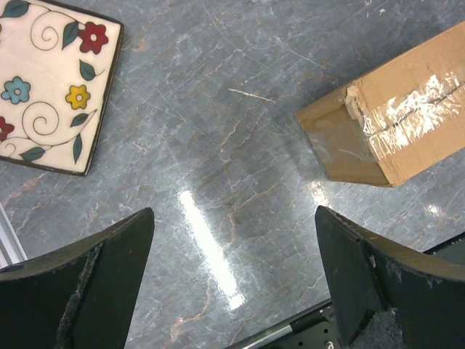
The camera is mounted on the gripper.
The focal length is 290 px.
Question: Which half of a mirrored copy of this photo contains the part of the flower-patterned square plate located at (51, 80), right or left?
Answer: right

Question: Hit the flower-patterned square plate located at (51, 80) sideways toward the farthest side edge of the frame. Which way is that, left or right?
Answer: right

